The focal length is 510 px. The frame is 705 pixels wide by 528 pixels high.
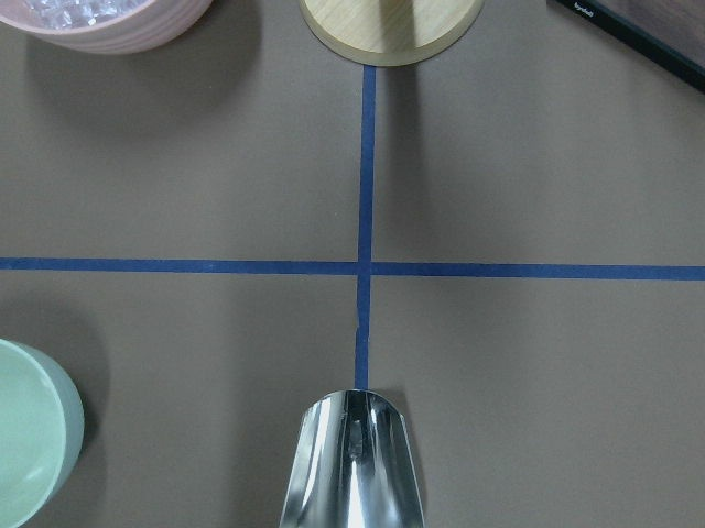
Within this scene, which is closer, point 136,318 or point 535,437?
point 535,437

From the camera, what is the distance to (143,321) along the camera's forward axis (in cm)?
39.6

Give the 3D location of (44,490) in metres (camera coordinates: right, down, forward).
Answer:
(-0.232, 0.171, 0.380)

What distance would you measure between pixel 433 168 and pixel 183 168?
0.196 metres

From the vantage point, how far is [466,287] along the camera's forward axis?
14.69 inches

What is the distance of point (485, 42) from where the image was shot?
1.270ft

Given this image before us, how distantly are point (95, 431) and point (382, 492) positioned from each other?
0.742ft

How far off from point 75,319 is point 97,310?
2.0 cm

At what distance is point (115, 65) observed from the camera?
41.7cm

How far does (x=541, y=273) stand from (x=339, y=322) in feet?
0.496

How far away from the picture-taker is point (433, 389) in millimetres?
369

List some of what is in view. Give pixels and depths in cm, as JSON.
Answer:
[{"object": "steel scoop", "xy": [353, 462], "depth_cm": 34.7}]

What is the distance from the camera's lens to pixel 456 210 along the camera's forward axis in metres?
0.379

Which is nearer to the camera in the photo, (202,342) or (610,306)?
(610,306)

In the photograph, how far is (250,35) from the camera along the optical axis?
1.336 ft

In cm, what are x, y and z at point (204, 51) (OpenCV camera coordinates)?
(-12.0, -17.0, 41.0)

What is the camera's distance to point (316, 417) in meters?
0.362
